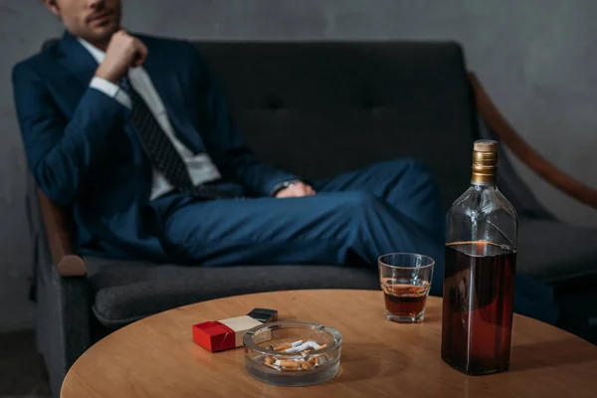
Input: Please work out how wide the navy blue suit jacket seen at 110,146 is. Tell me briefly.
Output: Around 0.46 m, I'd say.
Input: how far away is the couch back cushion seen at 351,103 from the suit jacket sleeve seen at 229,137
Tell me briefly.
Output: About 0.33 m apart.
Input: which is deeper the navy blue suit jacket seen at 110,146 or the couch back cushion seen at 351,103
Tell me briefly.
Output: The couch back cushion, I'd say.
